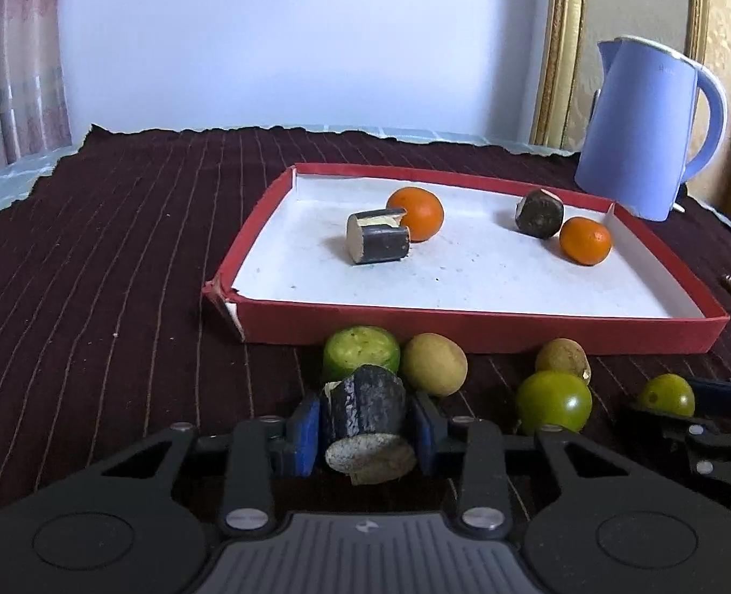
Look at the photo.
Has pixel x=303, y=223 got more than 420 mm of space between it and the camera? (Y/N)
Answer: N.
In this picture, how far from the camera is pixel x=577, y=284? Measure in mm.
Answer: Approximately 265 mm.
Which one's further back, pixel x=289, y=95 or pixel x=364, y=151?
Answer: Pixel x=289, y=95.
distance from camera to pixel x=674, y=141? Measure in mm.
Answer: Approximately 374 mm.
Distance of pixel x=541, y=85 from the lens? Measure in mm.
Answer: Approximately 677 mm.
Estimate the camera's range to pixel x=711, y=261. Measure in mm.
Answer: Approximately 341 mm.
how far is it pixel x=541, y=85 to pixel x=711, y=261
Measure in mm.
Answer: Approximately 513 mm.
